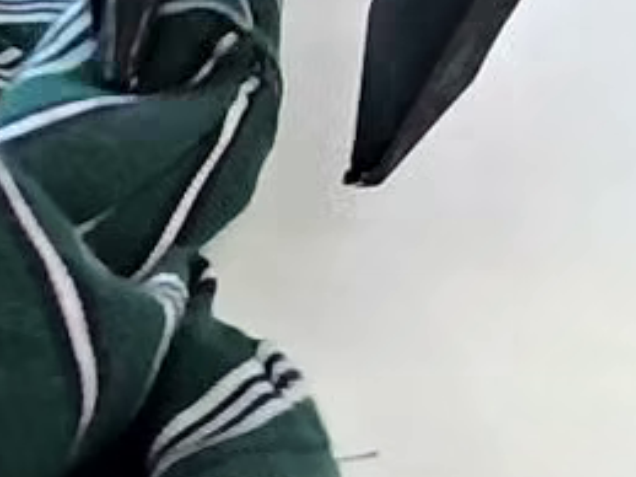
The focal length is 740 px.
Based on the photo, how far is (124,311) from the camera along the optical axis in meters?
0.072

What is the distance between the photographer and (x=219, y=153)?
11.9 cm

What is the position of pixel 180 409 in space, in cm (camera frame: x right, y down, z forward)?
(-1.4, 1.8, 7.6)

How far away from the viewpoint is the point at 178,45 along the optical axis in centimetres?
11.9

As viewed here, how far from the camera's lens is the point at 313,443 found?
0.257 feet

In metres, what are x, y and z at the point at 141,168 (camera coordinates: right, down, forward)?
(-0.025, -0.010, 0.108)

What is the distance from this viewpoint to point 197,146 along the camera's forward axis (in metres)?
0.116

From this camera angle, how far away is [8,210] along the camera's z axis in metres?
0.063

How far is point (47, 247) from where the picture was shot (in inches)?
2.56

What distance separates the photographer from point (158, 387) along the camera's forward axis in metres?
0.078

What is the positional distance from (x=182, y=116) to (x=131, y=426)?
5.6 cm

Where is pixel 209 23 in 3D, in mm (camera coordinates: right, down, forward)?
(-17, -33, 124)

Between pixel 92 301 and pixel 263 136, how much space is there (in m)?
0.065

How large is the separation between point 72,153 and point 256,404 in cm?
4.6

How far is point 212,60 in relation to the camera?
0.123 meters
